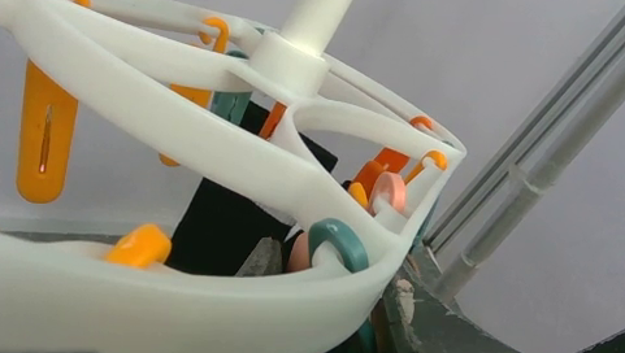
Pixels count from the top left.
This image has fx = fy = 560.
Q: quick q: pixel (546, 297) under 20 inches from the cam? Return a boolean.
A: false
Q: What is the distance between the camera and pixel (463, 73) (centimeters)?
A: 70.4 centimeters
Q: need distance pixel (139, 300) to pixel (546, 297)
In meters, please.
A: 0.797 meters
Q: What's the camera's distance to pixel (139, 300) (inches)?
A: 2.7 inches
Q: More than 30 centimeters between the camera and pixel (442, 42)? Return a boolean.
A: true
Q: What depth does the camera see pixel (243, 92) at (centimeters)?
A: 18.0 centimeters
